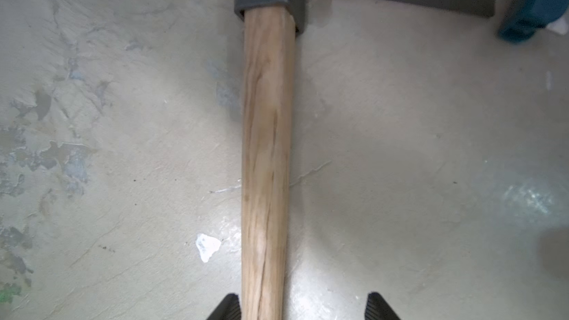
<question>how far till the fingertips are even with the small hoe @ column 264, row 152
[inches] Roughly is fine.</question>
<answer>2 in</answer>
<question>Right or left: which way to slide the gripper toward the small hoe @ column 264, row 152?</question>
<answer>left</answer>
